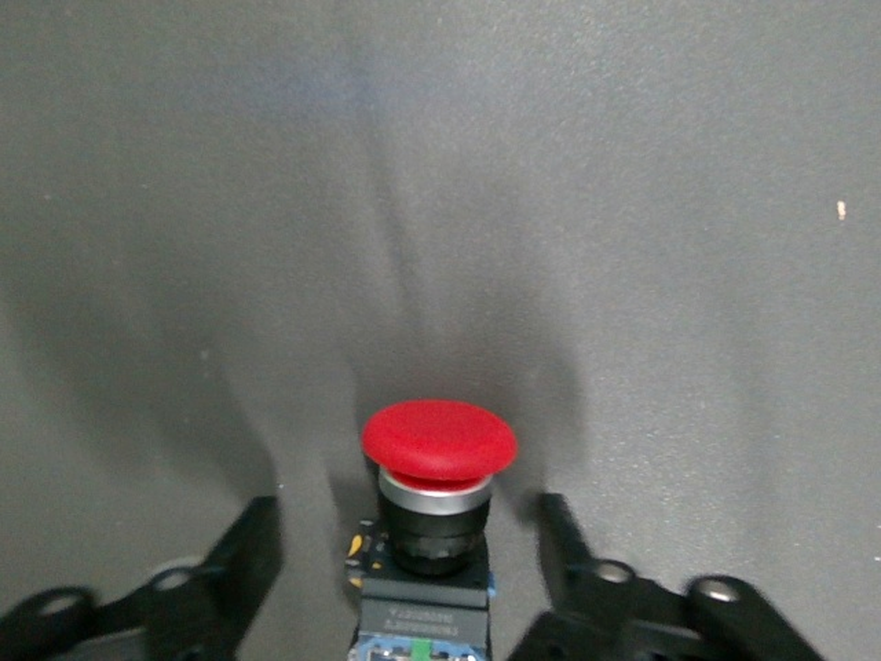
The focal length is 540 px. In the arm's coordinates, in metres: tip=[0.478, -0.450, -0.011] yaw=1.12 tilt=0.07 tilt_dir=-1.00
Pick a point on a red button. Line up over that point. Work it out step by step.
Red button: pixel (430, 511)
Where the gripper would land: (411, 538)
Error right in the image ≈ 0.009 m
Error up in the image ≈ 0.025 m
Image right, in the arm's axes = (cos(yaw), sin(yaw)) = (cos(1.12), sin(1.12)) = (0.436, 0.900)
Image up, in the arm's axes = (-sin(yaw), cos(yaw)) = (-0.900, 0.436)
Move = error right * image right + error up * image up = 0.009 * (0.436, 0.900) + 0.025 * (-0.900, 0.436) = (-0.019, 0.019) m
Target = tip + move = (0.478, -0.450) + (-0.019, 0.019) = (0.459, -0.431) m
Length of the move = sqrt((-0.019)^2 + 0.019^2) = 0.027 m
Lined up to begin with (within 0.02 m)? 0.027 >= 0.02, so no
